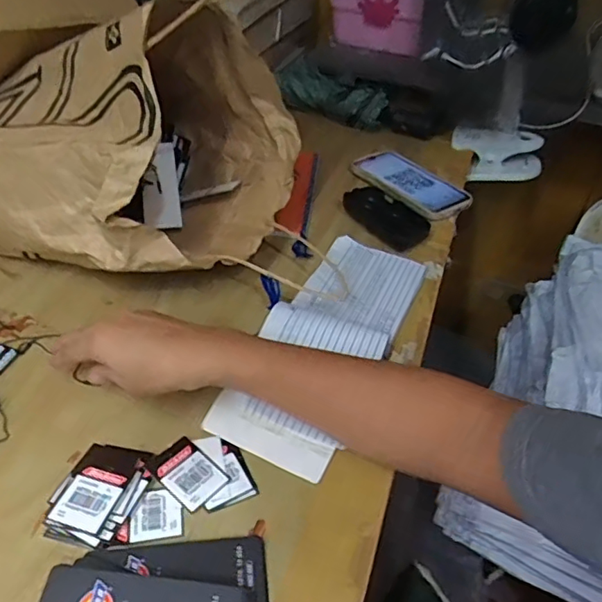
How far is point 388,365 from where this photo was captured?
38.7cm

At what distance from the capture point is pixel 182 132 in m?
0.656

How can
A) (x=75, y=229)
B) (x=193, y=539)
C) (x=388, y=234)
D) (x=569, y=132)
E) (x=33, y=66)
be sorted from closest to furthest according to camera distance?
(x=193, y=539)
(x=75, y=229)
(x=33, y=66)
(x=388, y=234)
(x=569, y=132)

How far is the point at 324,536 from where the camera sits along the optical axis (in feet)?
1.197

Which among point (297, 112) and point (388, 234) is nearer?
point (388, 234)

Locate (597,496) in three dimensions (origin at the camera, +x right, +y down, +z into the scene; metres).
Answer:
(0.149, 0.098, 0.277)

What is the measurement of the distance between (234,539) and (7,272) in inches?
14.25

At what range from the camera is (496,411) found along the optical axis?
0.368 metres

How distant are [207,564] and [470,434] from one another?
0.615 ft

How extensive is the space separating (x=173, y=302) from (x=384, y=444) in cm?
26.4

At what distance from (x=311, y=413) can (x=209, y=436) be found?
0.089 meters

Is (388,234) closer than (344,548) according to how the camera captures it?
No

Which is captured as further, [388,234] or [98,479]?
[388,234]

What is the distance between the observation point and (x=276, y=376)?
0.374 meters

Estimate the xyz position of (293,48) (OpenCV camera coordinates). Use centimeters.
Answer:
(-1.4, -47.1, 102.8)

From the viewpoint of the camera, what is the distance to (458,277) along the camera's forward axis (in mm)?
1263

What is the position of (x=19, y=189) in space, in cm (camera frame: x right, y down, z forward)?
(-23.1, -9.1, 45.2)

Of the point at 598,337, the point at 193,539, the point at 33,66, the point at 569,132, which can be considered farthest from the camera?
the point at 569,132

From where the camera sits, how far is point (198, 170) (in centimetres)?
65.5

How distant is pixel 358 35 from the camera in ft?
3.091

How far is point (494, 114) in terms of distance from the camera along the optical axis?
33.68 inches

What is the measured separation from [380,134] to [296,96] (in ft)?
0.469

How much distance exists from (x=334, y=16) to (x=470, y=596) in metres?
1.025
